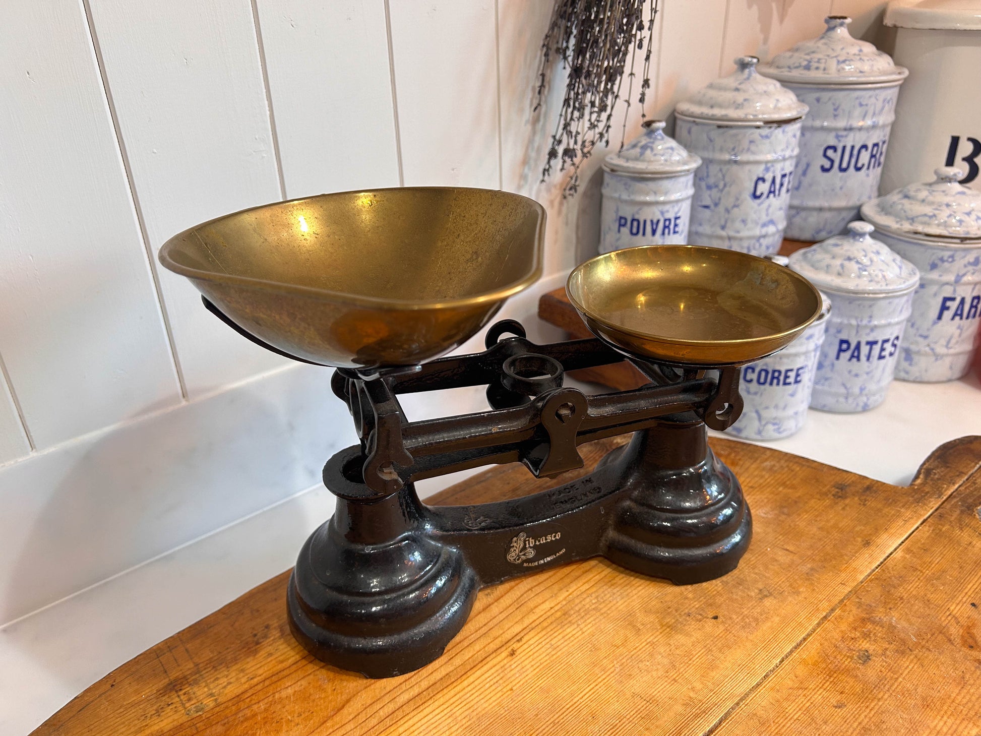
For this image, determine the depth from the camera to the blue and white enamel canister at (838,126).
Roughly 112.6 cm.

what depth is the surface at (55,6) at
Roughly 69.5 cm from the viewpoint.

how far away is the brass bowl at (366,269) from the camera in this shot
About 67.9 cm.

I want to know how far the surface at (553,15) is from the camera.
The surface at (553,15) sits about 95.1 cm away.

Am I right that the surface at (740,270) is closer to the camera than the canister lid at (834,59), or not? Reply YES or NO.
YES

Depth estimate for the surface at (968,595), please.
Roughly 74.4 cm.

